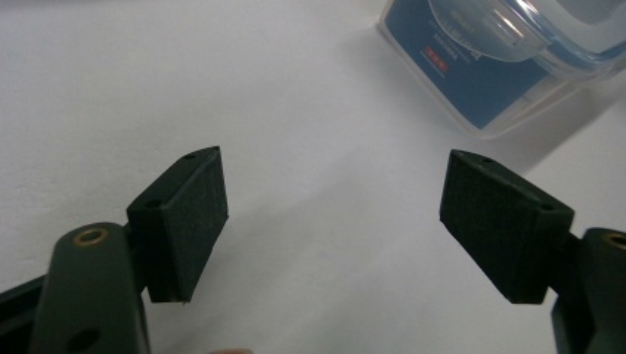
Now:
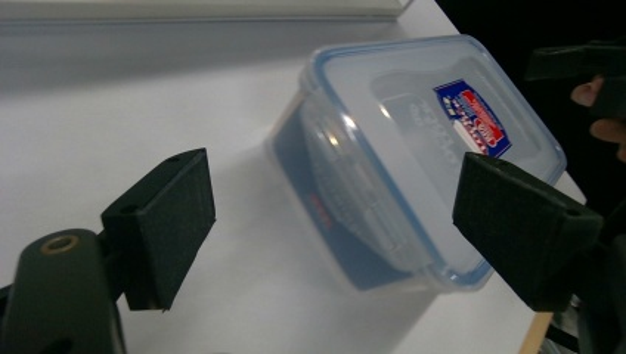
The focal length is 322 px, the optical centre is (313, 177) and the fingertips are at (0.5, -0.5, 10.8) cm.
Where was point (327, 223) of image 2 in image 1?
[443, 68]
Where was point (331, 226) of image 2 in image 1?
[447, 69]
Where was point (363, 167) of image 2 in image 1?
out of view
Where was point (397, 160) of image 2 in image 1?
out of view
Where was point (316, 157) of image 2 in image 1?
[433, 3]
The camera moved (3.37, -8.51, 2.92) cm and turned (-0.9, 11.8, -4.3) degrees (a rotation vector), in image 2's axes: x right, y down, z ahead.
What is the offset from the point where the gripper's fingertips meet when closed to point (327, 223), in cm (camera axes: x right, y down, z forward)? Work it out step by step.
In image 1: (443, 68)
Lens distortion: small
With the camera's turn undone = (443, 68) rotated by (0.9, -11.8, 4.3) degrees = (379, 76)
Parallax in y = 76 − 223 = -147 px
Pixels from centre = 76 − 177 = -101 px
Depth = (focal length × move down − pixels from centre × move ahead) ÷ parallax = (322 × (-8.51) − (-101) × 2.92) ÷ (-147) = (-2740.22 − (-294.92)) ÷ (-147) = -2445.3 ÷ (-147) = 16.6 cm
Right of the camera = (x − centre x) × depth ÷ focal length = (327 − 313) × 16.6 ÷ 322 = 0.7 cm
Down from the camera = (y − centre y) × depth ÷ focal length = (223 − 177) × 16.6 ÷ 322 = 2.4 cm
From the fingertips = (right, down, depth) − fingertips = (0.7, 2.4, 16.6) − (0.5, -0.5, 10.8) = (0.2, 2.9, 5.8) cm
Is that point where the fingertips would close? no
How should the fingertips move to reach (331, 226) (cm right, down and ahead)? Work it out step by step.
In image 1: (447, 69)
Lens distortion: small
With the camera's turn undone = (447, 69) rotated by (0.9, -11.8, 4.3) degrees = (382, 78)
Parallax in y = 78 − 226 = -148 px
Pixels from centre = 78 − 177 = -99 px
Depth = (focal length × move down − pixels from centre × move ahead) ÷ parallax = (322 × (-8.51) − (-99) × 2.92) ÷ (-148) = (-2740.22 − (-289.08)) ÷ (-148) = -2451.14 ÷ (-148) = 16.6 cm
Right of the camera = (x − centre x) × depth ÷ focal length = (331 − 313) × 16.6 ÷ 322 = 0.9 cm
Down from the camera = (y − centre y) × depth ÷ focal length = (226 − 177) × 16.6 ÷ 322 = 2.5 cm
From the fingertips = (right, down, depth) − fingertips = (0.9, 2.5, 16.6) − (0.5, -0.5, 10.8) = (0.4, 3.0, 5.8) cm
Is that point where the fingertips would close? no
